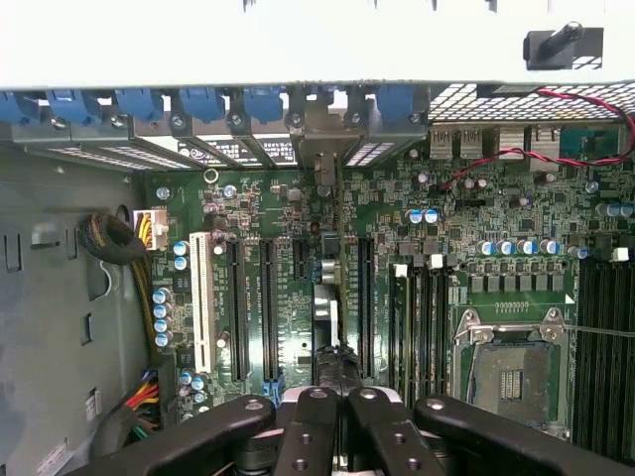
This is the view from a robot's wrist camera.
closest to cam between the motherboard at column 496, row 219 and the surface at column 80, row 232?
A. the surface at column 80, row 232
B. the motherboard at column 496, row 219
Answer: A
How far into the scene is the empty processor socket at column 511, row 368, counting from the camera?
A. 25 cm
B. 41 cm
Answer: A
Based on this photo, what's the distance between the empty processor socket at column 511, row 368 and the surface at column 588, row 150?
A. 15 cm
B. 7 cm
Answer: A
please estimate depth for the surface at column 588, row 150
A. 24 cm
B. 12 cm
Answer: A
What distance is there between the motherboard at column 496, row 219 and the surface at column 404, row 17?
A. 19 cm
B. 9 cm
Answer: A
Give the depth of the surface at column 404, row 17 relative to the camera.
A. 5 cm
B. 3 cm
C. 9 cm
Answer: C
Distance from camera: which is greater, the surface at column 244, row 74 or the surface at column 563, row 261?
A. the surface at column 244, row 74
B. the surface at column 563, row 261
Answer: B
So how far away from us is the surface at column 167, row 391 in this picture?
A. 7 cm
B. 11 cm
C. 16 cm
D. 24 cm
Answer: D
